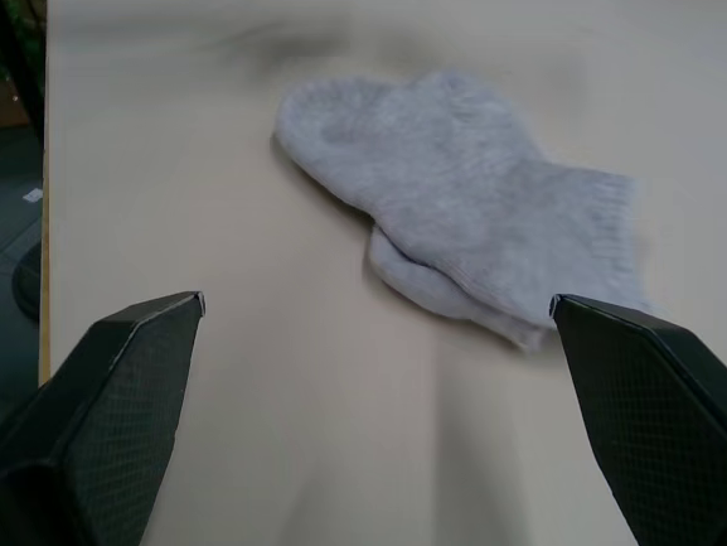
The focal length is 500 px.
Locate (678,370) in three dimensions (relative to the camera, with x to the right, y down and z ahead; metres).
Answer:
(0.042, 0.013, 0.066)

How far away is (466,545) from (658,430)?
2.28 inches

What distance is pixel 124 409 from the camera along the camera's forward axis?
6.4 cm

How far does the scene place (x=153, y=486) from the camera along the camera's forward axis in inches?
2.95

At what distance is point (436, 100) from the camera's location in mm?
270

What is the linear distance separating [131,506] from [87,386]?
2.0 centimetres

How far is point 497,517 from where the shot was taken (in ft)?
0.369

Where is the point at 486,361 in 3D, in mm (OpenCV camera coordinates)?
(36, 26, 145)

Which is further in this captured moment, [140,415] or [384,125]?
[384,125]

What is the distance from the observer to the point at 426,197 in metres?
0.201

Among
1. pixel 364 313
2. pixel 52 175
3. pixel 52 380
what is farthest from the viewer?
pixel 52 175

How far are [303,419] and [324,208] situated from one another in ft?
0.314

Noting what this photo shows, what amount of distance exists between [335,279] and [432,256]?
3.4 centimetres

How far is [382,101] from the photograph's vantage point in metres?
0.263

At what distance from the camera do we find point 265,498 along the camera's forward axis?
0.113m

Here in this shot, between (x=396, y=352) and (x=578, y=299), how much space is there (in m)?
0.061

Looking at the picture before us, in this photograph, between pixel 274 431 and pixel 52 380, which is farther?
pixel 274 431

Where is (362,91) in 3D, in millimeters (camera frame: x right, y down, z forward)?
(-1, -100, 272)

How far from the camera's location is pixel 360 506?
11.4cm

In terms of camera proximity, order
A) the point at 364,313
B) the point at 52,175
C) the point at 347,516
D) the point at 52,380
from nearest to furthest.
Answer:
the point at 52,380
the point at 347,516
the point at 364,313
the point at 52,175

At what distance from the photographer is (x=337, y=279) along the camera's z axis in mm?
170

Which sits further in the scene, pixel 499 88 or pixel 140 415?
pixel 499 88

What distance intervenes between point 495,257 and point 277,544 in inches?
4.46
